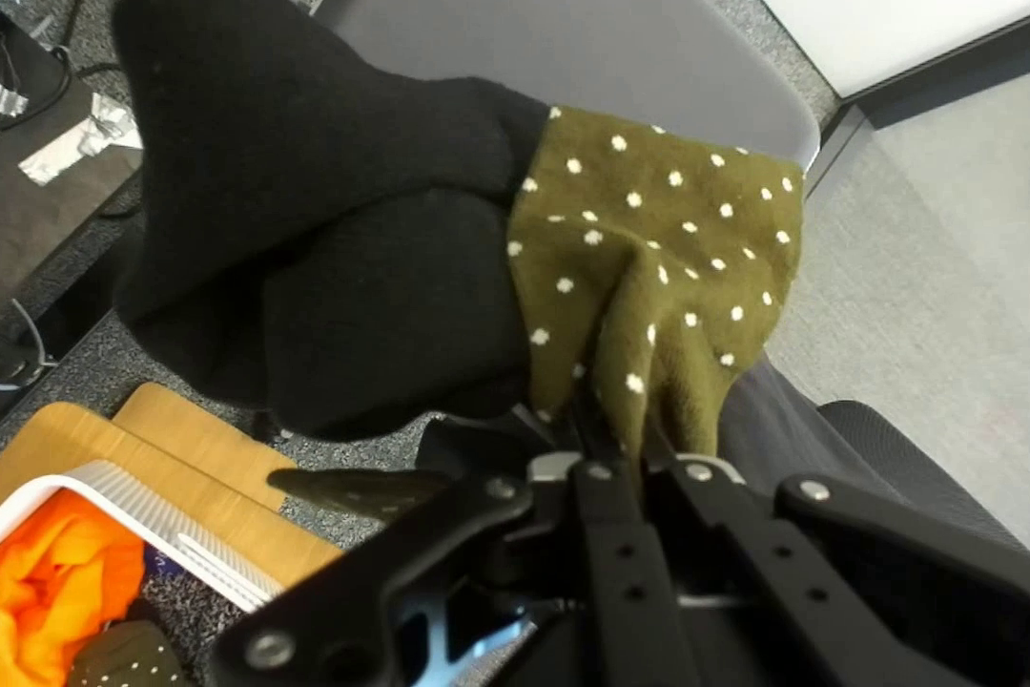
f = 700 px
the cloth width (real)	6.7cm
